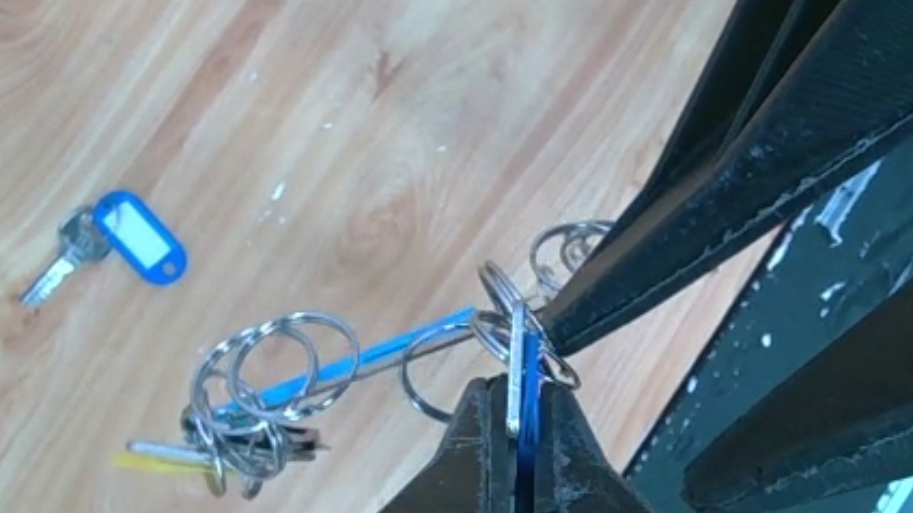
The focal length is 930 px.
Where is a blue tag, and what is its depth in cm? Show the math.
Location: (130, 225)
Opposite edges: (103, 198), (178, 278)
Size in the image = sqrt((178 - 103)^2 + (278 - 198)^2) = 110 px
True size: about 4.8 cm
Distance from the camera = focal length * true size / size in the image = 930 * 4.8 / 110 = 40.6 cm
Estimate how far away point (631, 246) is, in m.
0.127
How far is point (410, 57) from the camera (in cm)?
44.1
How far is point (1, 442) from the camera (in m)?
0.414
